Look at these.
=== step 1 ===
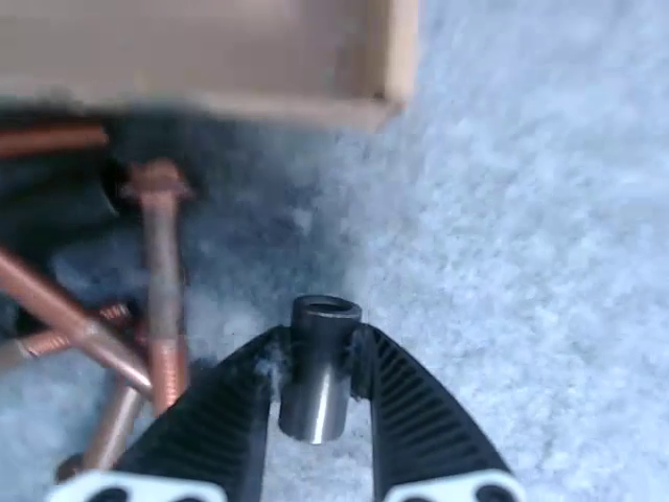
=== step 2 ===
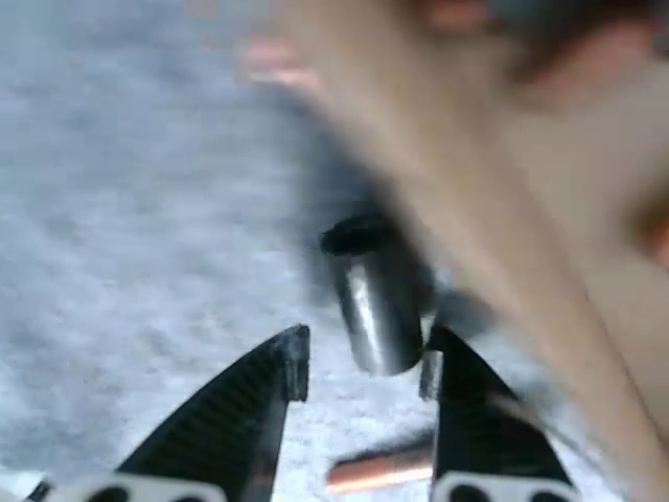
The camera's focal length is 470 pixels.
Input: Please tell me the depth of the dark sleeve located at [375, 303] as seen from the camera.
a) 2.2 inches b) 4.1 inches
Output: b)
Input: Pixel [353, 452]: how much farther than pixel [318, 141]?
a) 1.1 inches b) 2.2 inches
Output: b)
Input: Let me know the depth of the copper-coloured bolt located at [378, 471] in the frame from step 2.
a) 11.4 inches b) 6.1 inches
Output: b)
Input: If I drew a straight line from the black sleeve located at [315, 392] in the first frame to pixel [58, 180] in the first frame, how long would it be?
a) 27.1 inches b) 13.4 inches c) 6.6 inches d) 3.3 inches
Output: d)
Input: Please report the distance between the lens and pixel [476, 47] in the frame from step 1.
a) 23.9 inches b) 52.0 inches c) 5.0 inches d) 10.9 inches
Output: c)
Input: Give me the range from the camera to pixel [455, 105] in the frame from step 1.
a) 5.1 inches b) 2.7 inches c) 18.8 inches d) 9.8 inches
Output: a)
